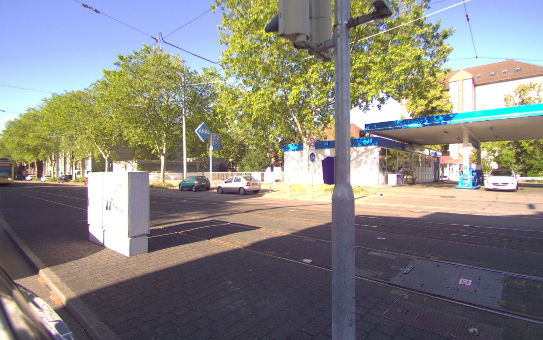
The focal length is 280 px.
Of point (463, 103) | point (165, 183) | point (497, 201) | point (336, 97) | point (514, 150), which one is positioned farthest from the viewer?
point (463, 103)

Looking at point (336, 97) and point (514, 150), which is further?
point (514, 150)

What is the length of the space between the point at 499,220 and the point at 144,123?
120ft

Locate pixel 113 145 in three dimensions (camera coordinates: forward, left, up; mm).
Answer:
(42608, 23232, 3500)

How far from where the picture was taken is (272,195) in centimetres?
2004

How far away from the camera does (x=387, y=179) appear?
2440 centimetres

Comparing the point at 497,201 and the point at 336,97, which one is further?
the point at 497,201

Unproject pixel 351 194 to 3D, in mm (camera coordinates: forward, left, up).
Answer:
(18468, -5496, -1605)

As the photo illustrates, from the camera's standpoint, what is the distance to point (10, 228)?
7.62 m

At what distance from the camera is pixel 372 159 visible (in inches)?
905

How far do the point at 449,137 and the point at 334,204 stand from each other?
1969cm

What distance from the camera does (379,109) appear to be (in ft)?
67.3

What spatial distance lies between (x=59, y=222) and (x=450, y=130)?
84.8 feet

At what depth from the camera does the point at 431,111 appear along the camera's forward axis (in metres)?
51.7

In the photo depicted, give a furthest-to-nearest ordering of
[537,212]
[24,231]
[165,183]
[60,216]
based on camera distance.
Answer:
[165,183]
[537,212]
[60,216]
[24,231]

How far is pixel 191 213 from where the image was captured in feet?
32.7

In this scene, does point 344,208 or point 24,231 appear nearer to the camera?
point 24,231

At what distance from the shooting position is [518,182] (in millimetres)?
18293

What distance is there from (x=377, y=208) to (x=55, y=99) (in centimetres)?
6116

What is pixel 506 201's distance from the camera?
13557 mm

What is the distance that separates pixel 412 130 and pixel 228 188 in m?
15.4

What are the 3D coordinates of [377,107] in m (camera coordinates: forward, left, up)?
(20.74, -8.09, 4.38)

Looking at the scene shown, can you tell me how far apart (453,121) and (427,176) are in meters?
18.3
